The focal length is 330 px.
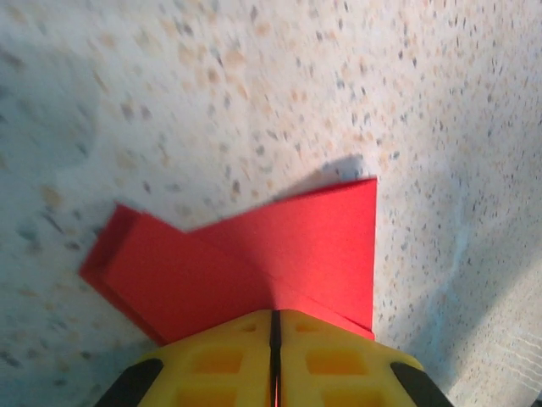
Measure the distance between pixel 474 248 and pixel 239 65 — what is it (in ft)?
0.553

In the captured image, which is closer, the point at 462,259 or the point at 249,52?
the point at 249,52

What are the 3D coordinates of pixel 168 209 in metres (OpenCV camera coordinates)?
(-0.022, 0.001, 0.069)

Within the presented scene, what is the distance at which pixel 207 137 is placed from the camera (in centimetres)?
7.1

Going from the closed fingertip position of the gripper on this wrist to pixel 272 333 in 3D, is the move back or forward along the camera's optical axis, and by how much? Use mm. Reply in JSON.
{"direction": "back", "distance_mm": 18}

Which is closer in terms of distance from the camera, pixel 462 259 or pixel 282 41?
pixel 282 41

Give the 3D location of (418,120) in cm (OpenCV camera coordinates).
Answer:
(5.4, -3.0, 11.9)

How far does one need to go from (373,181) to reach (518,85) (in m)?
0.126

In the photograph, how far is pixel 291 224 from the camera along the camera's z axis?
0.286 ft

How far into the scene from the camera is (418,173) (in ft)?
0.414

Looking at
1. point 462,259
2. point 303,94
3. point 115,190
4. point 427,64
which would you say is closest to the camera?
point 115,190

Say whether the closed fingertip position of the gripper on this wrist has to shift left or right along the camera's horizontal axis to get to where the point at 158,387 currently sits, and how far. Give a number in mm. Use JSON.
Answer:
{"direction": "left", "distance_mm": 20}

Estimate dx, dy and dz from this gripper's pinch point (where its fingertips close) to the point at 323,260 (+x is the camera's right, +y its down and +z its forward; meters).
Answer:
(0.014, -0.017, 0.004)

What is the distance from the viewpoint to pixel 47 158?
2.14 inches

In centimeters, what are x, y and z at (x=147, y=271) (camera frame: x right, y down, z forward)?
(-2.5, 1.4, 6.6)

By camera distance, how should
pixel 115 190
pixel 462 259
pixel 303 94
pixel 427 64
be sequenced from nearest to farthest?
pixel 115 190
pixel 303 94
pixel 427 64
pixel 462 259

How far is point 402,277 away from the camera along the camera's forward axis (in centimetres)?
13.7

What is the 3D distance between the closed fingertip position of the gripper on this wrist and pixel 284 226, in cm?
2.9

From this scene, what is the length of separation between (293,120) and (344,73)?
0.073ft

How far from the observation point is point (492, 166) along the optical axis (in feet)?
0.555

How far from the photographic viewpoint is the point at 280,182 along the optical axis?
0.086 m

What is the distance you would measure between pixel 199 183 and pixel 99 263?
0.082ft

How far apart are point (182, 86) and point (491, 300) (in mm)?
241

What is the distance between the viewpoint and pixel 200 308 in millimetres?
75

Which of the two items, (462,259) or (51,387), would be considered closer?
(51,387)

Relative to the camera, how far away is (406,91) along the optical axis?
11.0 centimetres
